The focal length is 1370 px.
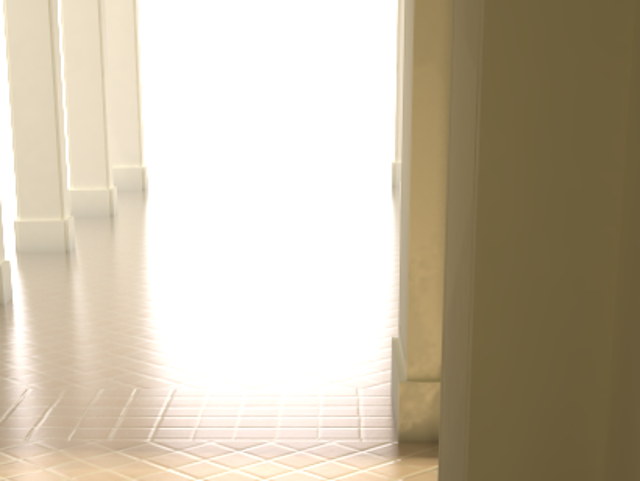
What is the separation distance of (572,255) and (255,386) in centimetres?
651

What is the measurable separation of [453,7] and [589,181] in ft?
4.84

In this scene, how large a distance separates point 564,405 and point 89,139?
18004 millimetres

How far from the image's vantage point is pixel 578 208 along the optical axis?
4839 millimetres

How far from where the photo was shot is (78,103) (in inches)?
872

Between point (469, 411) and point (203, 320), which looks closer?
point (469, 411)

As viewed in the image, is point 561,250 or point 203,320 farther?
point 203,320

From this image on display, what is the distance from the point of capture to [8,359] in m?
12.1

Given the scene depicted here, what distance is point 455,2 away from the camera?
5951 millimetres

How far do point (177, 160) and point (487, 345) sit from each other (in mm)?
28048

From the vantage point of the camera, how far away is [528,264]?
4865 millimetres

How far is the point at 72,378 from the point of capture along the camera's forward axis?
37.5ft

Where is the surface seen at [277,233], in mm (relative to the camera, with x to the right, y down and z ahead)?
(-624, -86, 20052)

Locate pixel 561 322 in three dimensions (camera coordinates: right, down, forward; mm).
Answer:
(841, 293, 4893)

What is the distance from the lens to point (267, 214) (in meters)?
22.2

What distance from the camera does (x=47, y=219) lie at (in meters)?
18.5

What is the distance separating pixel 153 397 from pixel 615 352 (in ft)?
21.2

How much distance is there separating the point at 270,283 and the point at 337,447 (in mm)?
6636

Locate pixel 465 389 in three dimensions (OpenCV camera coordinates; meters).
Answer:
(0.54, 0.55, 5.10)

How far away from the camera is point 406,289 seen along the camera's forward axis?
9.69 m
